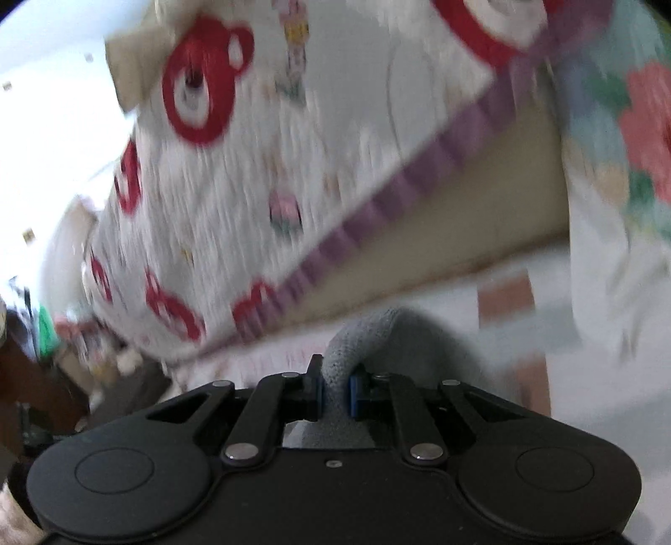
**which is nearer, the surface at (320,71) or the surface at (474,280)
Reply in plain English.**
The surface at (320,71) is in front.

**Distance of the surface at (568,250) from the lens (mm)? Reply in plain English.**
293 millimeters.

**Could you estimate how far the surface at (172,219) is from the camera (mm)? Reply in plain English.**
Its depth is about 565 millimeters.

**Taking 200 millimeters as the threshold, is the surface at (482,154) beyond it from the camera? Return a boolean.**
true

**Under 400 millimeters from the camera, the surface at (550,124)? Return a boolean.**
true

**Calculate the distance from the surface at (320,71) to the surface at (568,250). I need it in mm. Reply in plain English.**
Around 367 millimeters, point to point.

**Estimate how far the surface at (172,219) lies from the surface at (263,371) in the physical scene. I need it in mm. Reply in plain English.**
355 millimeters

